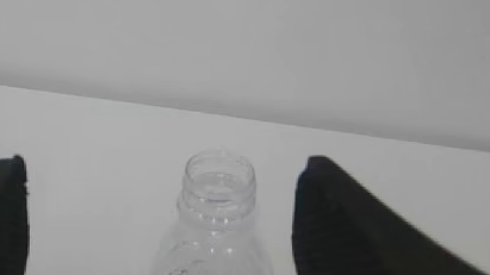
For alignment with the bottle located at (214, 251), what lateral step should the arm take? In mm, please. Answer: 24 millimeters right.
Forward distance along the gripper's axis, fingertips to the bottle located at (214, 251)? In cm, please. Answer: I'd say 8 centimeters.
